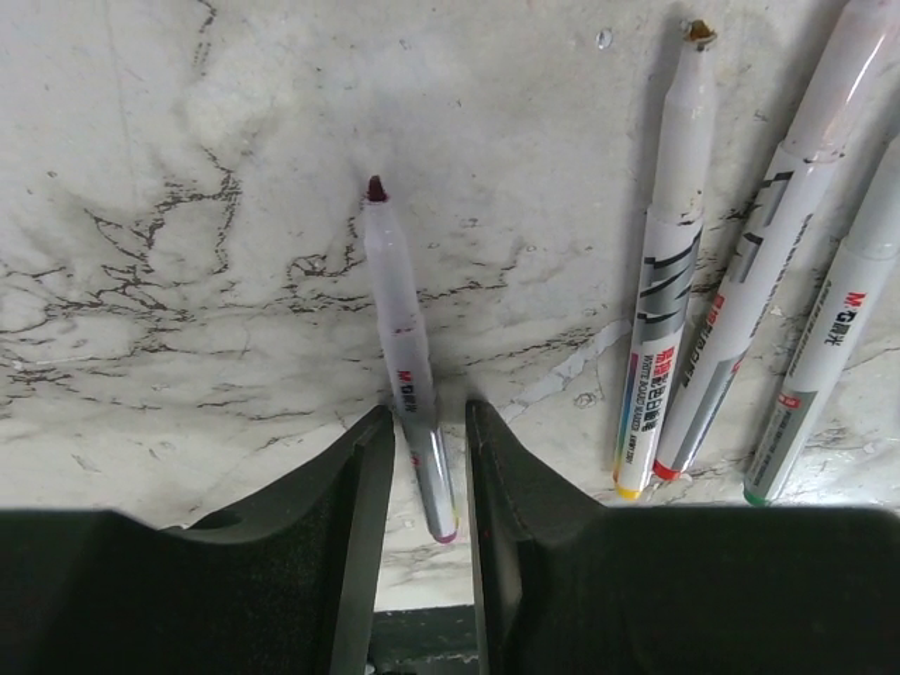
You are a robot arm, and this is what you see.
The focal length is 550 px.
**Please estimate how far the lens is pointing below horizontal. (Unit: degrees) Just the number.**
45

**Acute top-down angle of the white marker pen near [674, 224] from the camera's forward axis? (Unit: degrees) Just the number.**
7

